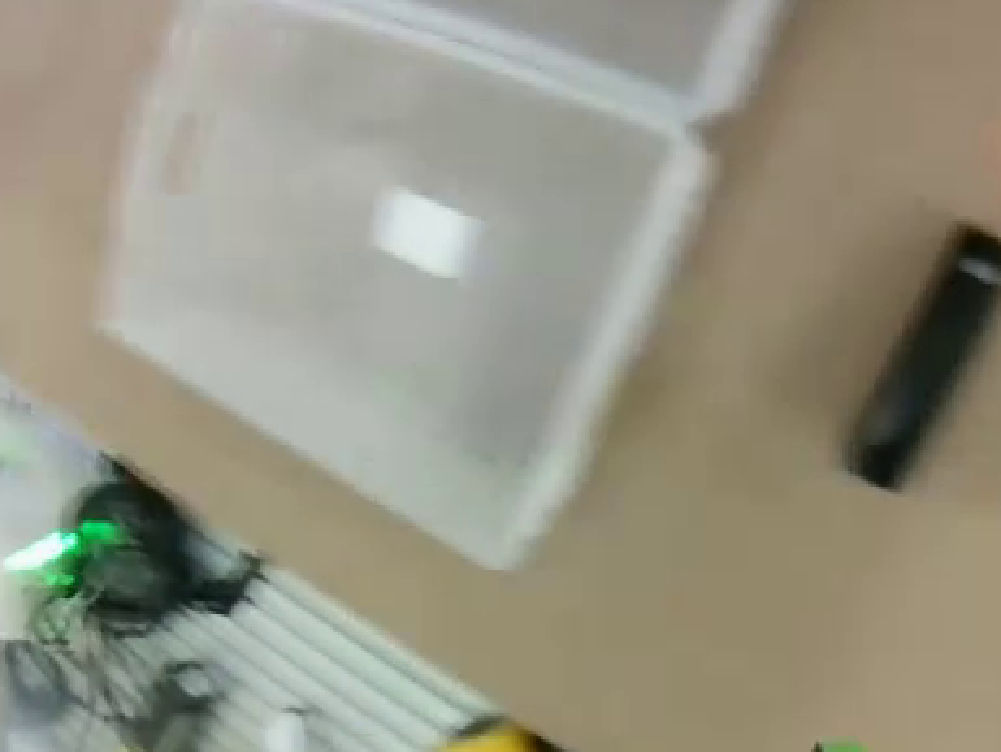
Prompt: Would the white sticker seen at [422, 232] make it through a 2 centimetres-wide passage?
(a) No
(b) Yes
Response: a

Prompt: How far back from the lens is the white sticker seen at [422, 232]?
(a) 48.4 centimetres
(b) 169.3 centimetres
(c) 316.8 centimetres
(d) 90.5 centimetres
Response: a

